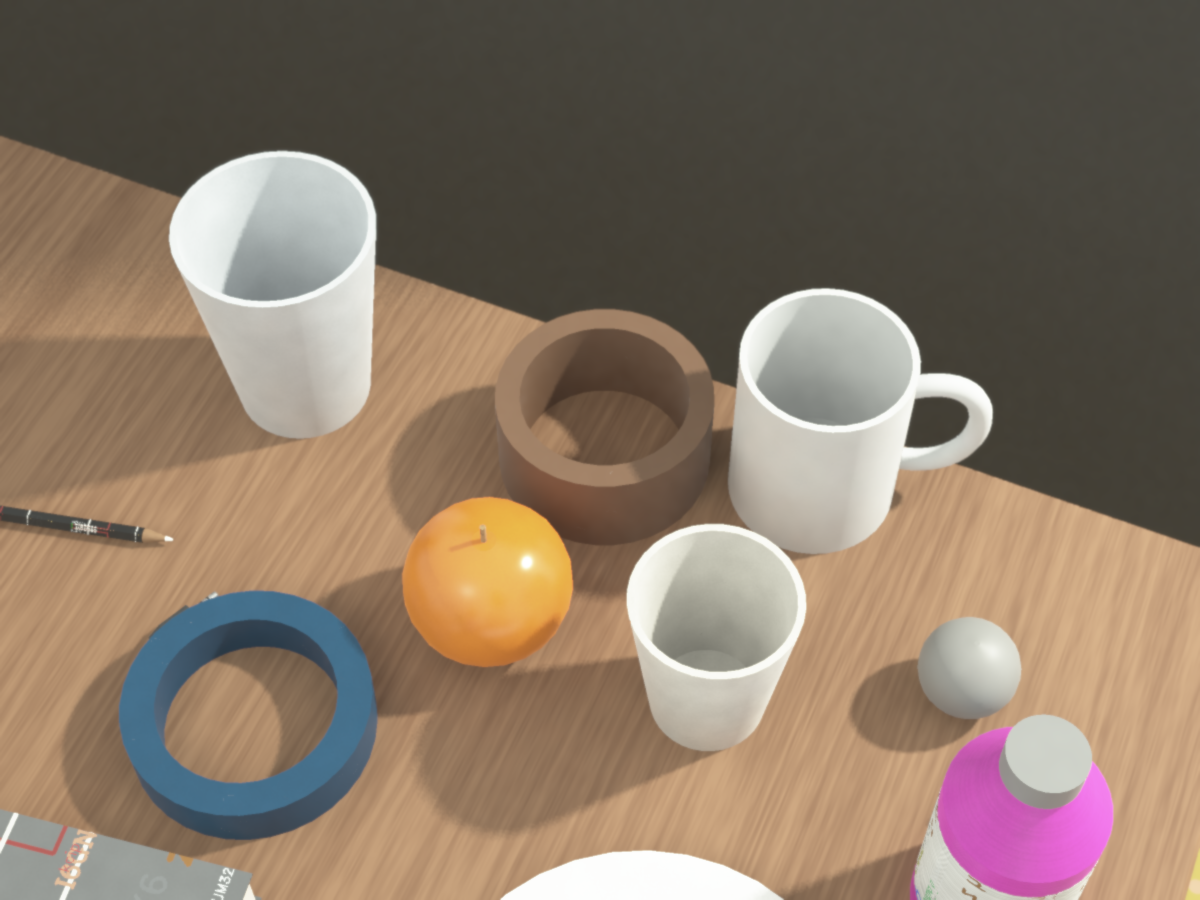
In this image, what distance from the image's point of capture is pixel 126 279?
97.9cm

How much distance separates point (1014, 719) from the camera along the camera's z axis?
84.0cm

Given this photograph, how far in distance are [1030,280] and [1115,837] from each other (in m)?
0.446

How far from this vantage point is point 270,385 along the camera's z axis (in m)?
0.881

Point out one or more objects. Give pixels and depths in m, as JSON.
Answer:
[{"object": "cup", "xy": [713, 627], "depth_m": 0.843}]

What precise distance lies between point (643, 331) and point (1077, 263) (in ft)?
1.173

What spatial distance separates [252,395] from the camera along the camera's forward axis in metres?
0.897

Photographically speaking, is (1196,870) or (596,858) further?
(1196,870)

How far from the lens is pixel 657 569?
2.619 ft

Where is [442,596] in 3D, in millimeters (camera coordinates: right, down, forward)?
(-65, 60, 809)

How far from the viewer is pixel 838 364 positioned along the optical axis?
88.9cm

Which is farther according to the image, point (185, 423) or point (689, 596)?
point (185, 423)

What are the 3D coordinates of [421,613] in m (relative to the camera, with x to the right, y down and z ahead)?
(-0.074, 0.068, 0.819)

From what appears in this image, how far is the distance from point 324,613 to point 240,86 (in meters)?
0.603

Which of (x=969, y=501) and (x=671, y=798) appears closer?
(x=671, y=798)

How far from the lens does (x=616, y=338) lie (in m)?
0.906

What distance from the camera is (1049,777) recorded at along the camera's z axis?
67.9cm

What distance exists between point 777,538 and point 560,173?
45.6 centimetres
